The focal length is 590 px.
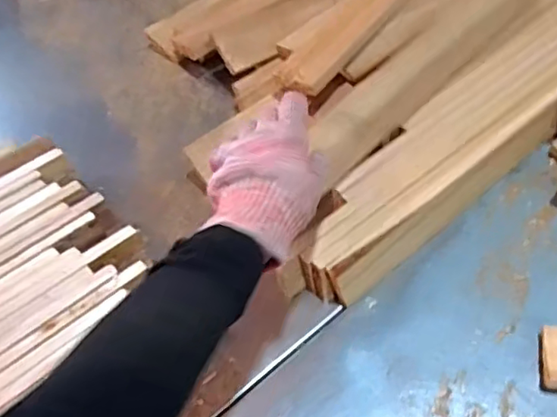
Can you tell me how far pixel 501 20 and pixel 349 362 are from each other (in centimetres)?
48.7

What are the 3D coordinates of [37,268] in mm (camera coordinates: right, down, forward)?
(-223, 58, 612)

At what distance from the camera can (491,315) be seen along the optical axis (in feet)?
1.86

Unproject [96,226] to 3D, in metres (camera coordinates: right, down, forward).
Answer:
(-0.179, 0.019, 0.646)

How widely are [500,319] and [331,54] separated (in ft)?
1.18

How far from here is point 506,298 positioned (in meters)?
0.58

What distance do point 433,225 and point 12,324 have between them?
0.41 metres

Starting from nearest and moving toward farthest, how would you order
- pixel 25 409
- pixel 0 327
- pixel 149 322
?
pixel 25 409, pixel 149 322, pixel 0 327

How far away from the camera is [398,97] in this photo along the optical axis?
26.16 inches

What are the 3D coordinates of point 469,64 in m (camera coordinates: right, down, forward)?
(0.236, -0.176, 0.700)

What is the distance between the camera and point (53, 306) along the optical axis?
1.904ft

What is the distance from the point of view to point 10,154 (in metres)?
0.71

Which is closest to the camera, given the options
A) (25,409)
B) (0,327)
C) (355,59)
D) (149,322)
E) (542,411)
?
(25,409)

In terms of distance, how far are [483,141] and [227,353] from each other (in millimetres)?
352

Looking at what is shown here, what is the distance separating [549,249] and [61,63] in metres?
0.71

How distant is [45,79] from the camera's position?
897mm

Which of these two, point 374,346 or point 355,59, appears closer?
point 374,346

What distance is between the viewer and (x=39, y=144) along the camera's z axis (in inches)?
28.50

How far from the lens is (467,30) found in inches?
28.66

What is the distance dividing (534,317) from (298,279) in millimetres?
243

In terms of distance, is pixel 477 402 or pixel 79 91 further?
pixel 79 91

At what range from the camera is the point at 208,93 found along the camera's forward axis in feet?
2.75
